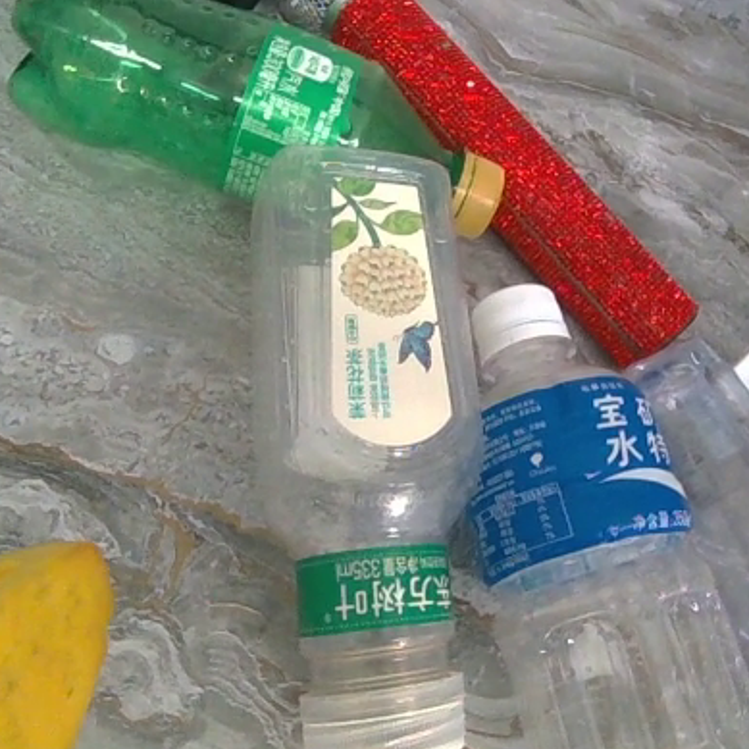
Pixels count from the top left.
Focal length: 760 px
On a mirror-reversed display of this view, which side of the green bottle @ (197, 87) would the blue-labelled bottle @ (590, 491) show up on, right or left? left
The blue-labelled bottle @ (590, 491) should sit in the middle of the final image. Trimming is not allowed, only adding canvas: which side, left or right? right
